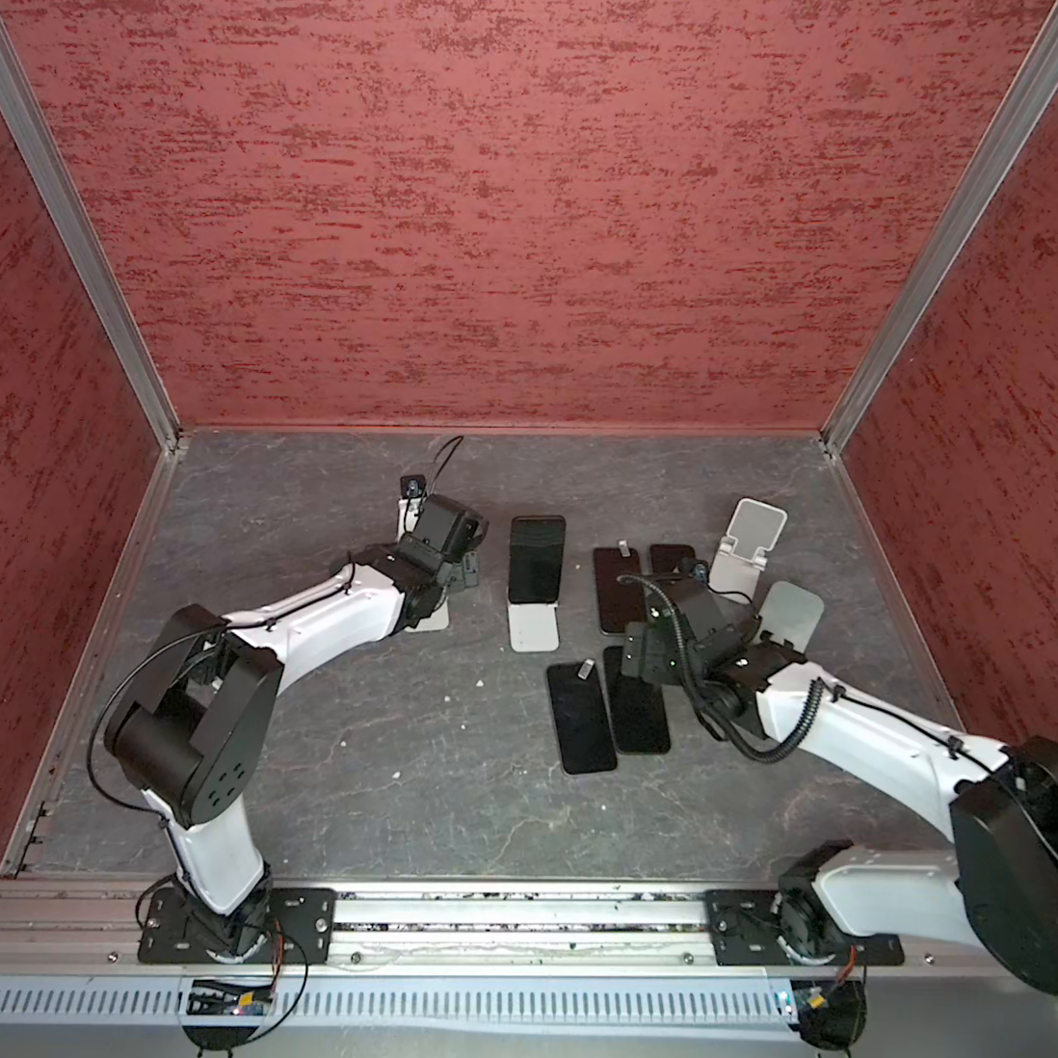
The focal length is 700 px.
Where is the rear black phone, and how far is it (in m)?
(535, 548), 0.918 m
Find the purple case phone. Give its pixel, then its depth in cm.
(586, 733), 89.1 cm
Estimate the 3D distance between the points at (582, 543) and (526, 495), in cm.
12.7
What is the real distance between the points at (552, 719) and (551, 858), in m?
0.16
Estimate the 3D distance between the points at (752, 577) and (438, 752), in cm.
52.5
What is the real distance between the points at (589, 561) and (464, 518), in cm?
37.9
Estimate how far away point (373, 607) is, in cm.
61.8
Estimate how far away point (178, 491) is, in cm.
115.3
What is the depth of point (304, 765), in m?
0.87
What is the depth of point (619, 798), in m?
0.85
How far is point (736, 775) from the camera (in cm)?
86.9
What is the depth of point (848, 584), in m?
1.05
